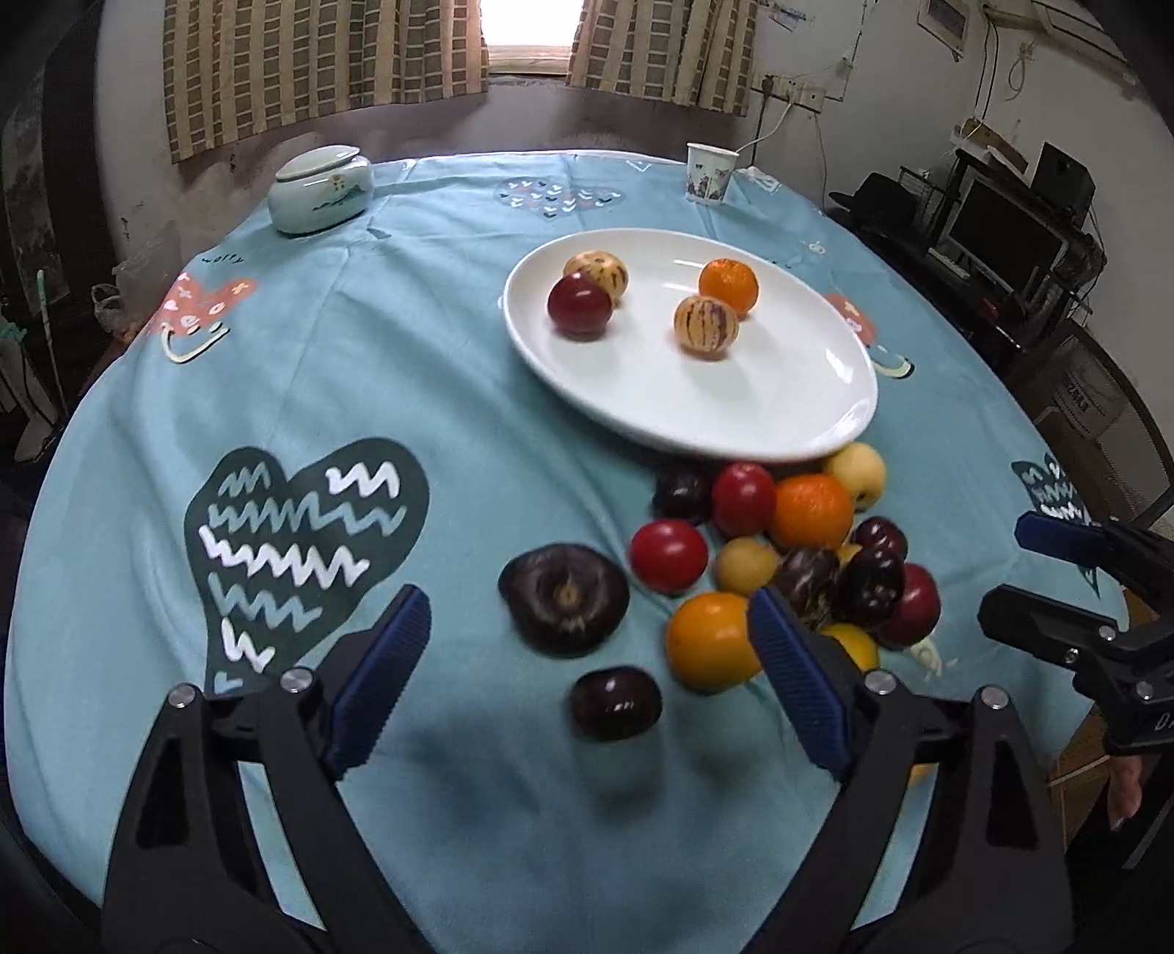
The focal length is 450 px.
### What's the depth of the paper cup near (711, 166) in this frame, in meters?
0.487 meters or so.

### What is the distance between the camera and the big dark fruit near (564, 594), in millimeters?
162 millimeters.

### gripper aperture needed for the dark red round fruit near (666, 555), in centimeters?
3.2 centimeters wide.

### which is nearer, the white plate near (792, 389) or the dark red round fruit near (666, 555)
The nearer one is the dark red round fruit.

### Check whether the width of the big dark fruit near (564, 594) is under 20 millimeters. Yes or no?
No

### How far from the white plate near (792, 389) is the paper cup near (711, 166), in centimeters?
My estimate is 40.4 centimeters.

